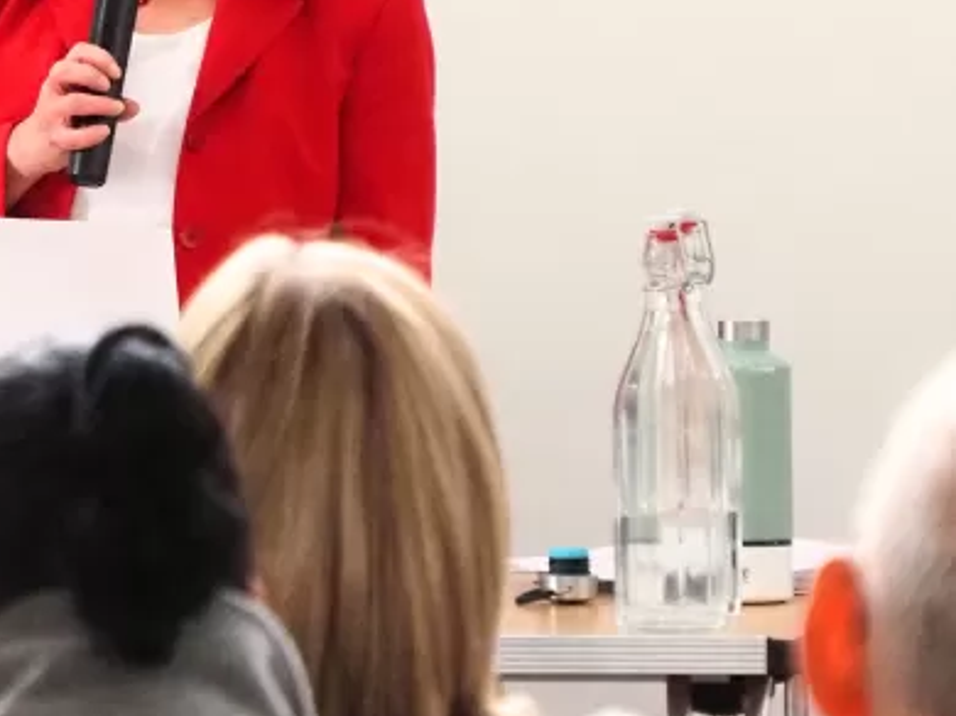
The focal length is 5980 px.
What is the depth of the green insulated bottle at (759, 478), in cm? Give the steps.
Edges: (750, 320), (778, 601)
Physical size ≈ 27.5 cm
Apparent size = √((778 - 750)² + (601 - 320)²) = 282 px
Depth = focal length · physical size / apparent size = 5980 · 27.5 / 282 = 583.2 cm
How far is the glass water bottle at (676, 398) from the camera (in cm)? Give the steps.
Edges: (676, 217), (676, 632)
Physical size ≈ 39.2 cm
Apparent size = 632 - 217 = 415 px
Depth = focal length · physical size / apparent size = 5980 · 39.2 / 415 = 564.9 cm
